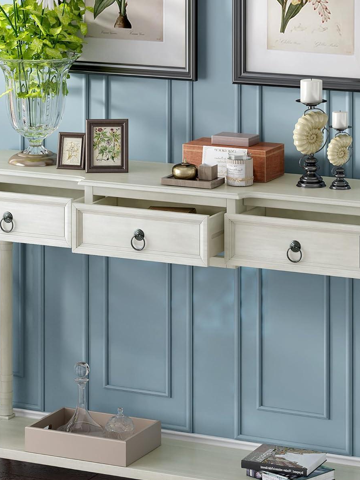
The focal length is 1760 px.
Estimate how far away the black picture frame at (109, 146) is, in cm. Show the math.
Edge pixels: (106, 119), (106, 172)
Actual size ≈ 16.1 cm
Size in the image = 172 - 119 = 53 px
Depth = focal length * actual size / size in the image = 1760 * 16.1 / 53 = 534.6 cm
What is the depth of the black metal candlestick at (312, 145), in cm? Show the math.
Edge pixels: (311, 105), (308, 188)
Actual size ≈ 23.4 cm
Size in the image = sqrt((311 - 308)^2 + (188 - 105)^2) = 83 px
Depth = focal length * actual size / size in the image = 1760 * 23.4 / 83 = 496.2 cm
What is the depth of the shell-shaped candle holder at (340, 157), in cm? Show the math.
Edge pixels: (340, 131), (338, 190)
Actual size ≈ 16.5 cm
Size in the image = sqrt((340 - 338)^2 + (190 - 131)^2) = 59 px
Depth = focal length * actual size / size in the image = 1760 * 16.5 / 59 = 492.2 cm
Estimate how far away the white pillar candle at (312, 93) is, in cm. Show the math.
Edge pixels: (311, 78), (311, 105)
Actual size ≈ 7.6 cm
Size in the image = 105 - 78 = 27 px
Depth = focal length * actual size / size in the image = 1760 * 7.6 / 27 = 495.4 cm
